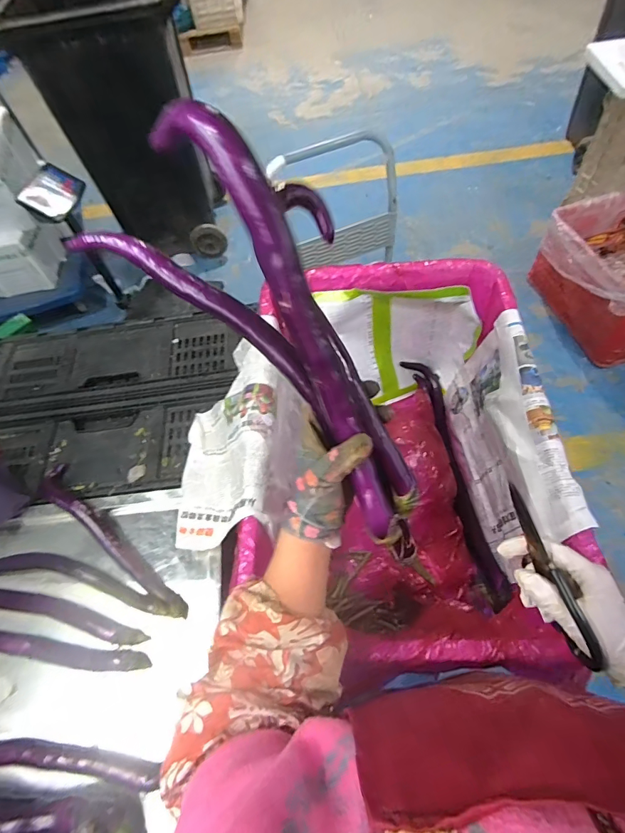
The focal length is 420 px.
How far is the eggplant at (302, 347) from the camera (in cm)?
33.5
